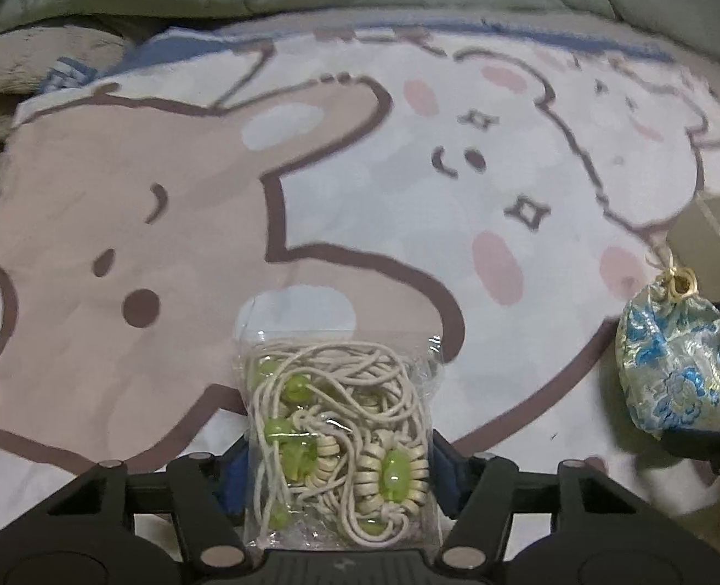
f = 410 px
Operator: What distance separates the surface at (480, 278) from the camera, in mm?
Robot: 226 millimetres
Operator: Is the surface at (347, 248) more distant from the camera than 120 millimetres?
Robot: Yes
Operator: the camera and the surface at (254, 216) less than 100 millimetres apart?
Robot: No
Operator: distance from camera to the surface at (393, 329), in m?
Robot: 0.211 metres
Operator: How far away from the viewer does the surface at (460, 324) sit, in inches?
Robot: 8.3 inches
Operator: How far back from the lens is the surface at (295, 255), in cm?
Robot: 23.5 centimetres
